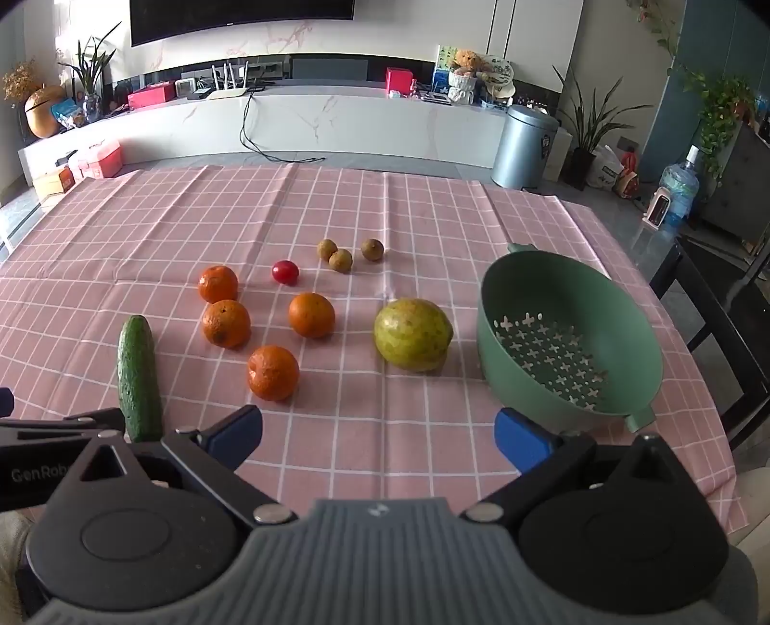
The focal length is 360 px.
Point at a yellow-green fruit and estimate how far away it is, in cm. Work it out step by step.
Location: (413, 334)
Opposite edges: (374, 321), (449, 346)
Span in pixels = sqrt((449 - 374)**2 + (346 - 321)**2) = 79 px
Physical span ~ 6.8 cm
Depth = focal length * physical span / span in pixels = 360 * 6.8 / 79 = 31.0 cm
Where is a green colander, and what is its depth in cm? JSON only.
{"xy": [568, 337], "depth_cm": 38.5}
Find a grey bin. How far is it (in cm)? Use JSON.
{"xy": [527, 147], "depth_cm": 140.0}
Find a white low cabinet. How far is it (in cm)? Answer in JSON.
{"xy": [337, 120], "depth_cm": 154.7}
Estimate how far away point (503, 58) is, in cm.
147.1
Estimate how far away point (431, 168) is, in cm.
165.2
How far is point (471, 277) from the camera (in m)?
0.440
